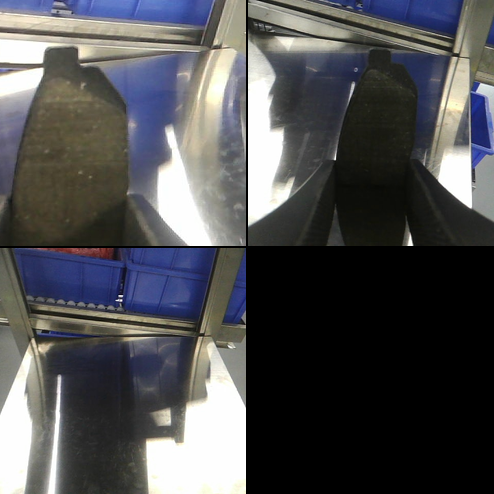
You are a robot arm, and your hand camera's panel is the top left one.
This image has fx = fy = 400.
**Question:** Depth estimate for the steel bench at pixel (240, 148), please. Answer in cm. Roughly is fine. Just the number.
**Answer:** 55

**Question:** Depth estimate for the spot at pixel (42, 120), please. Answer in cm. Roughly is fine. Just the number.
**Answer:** 11

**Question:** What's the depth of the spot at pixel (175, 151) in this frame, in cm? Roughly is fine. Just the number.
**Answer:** 52

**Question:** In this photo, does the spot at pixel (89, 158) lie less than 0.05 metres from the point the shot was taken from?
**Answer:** no

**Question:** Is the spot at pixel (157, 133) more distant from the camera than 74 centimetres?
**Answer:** no

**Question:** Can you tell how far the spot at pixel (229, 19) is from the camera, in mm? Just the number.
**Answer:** 793

